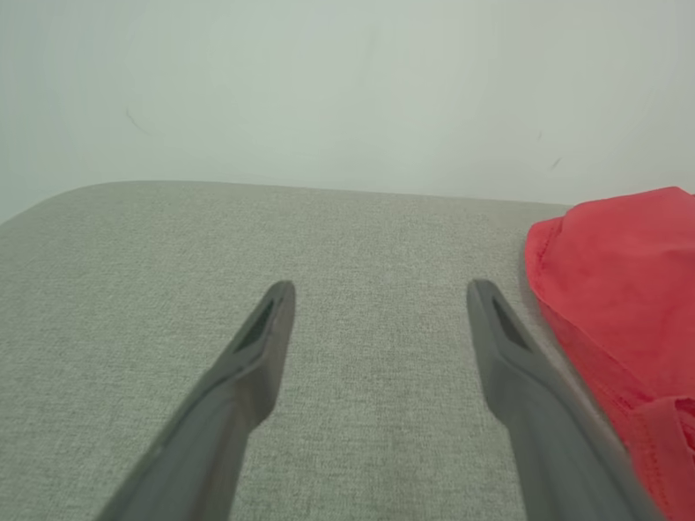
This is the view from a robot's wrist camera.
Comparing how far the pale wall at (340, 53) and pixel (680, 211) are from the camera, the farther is the pale wall at (340, 53).
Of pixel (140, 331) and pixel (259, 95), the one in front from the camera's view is pixel (140, 331).
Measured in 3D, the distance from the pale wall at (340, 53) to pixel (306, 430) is 0.49 m.
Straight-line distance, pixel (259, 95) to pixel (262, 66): 0.04 m.
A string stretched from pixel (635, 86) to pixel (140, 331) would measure 0.63 m.
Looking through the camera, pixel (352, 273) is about 0.30 m away.
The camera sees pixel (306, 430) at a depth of 0.20 m.
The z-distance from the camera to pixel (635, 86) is 0.54 m.
